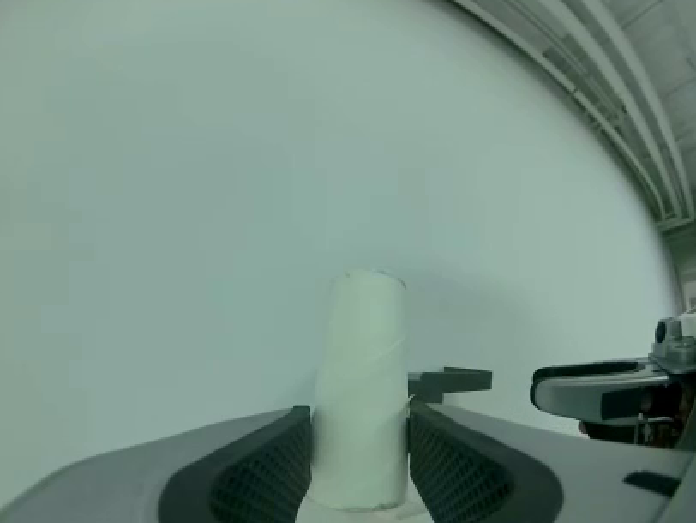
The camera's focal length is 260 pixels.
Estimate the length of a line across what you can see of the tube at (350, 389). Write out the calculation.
Real span ≈ 3.9 cm
Opposite edges: (315, 388), (407, 392)
Span in the image = √((407 − 315)² + (392 − 388)²) = 92 px
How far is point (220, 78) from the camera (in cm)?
33.8
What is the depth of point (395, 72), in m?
0.508
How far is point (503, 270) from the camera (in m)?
0.462
